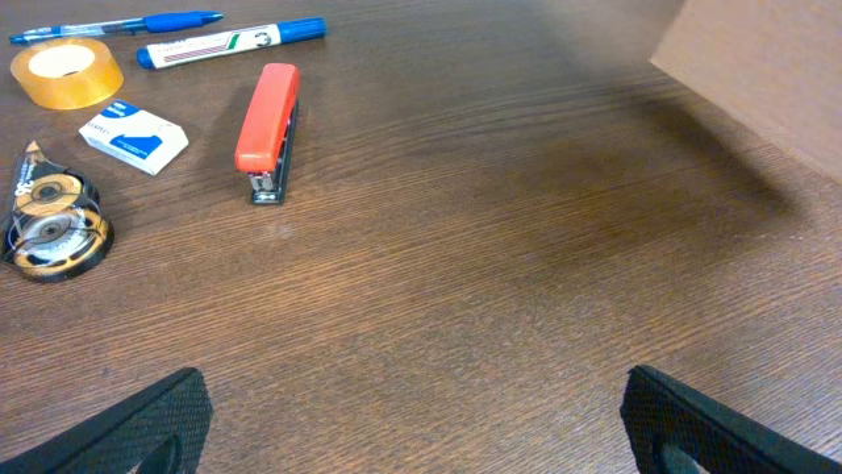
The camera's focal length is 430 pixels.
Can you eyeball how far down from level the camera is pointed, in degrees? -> About 55 degrees
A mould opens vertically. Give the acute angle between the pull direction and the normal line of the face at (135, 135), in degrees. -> About 6 degrees
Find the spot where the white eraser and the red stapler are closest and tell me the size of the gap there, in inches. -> About 1.8 inches
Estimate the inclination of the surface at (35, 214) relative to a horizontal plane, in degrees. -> About 7 degrees
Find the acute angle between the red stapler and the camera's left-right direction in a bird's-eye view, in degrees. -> About 87 degrees
